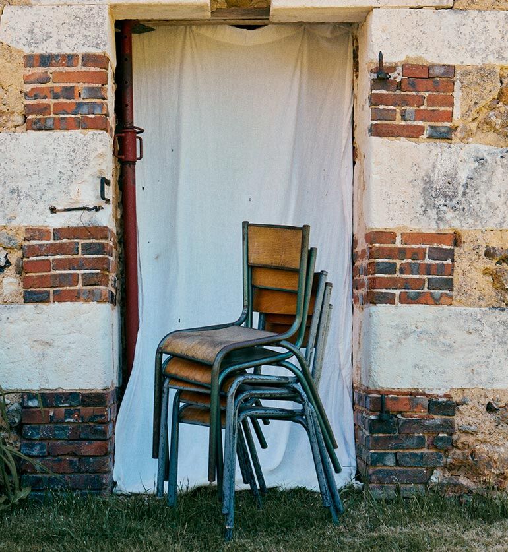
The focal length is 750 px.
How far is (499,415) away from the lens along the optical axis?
3.83 meters

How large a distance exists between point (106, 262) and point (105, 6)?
128cm

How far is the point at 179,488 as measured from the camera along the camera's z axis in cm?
386

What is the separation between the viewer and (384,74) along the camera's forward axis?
380 centimetres

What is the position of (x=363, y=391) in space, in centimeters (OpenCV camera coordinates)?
(57, 61, 396)

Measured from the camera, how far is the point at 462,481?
12.5 feet

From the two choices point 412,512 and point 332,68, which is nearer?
point 412,512

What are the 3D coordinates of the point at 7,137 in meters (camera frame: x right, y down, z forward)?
(-1.24, -0.70, 3.79)

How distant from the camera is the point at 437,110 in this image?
3.85 m

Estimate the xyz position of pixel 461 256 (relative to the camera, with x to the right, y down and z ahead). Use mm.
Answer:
(1061, -101, 3855)

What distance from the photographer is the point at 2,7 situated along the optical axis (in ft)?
12.4

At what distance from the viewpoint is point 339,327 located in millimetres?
4250

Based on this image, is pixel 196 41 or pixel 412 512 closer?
pixel 412 512

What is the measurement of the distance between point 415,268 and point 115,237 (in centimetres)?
160

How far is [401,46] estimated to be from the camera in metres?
3.84

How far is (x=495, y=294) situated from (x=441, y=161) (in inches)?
29.0

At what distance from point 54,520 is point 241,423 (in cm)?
93

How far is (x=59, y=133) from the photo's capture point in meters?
3.78

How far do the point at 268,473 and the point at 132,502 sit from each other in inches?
32.2

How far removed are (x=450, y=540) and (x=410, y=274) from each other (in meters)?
1.30
